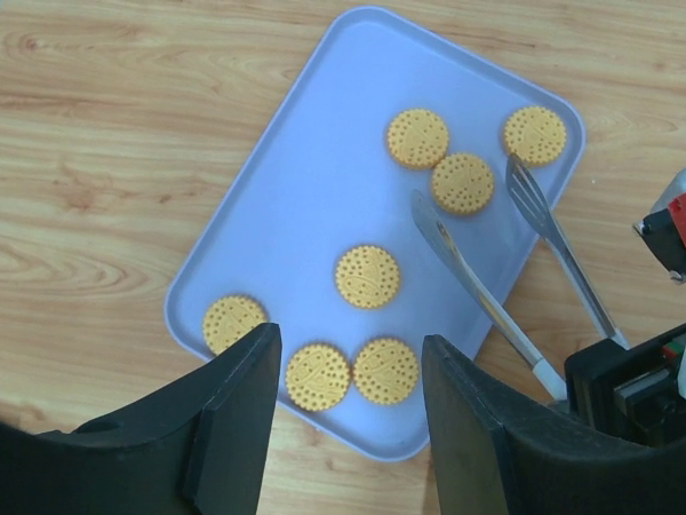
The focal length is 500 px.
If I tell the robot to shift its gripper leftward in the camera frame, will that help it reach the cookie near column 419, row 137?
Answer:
No
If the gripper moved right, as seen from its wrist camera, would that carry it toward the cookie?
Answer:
Yes
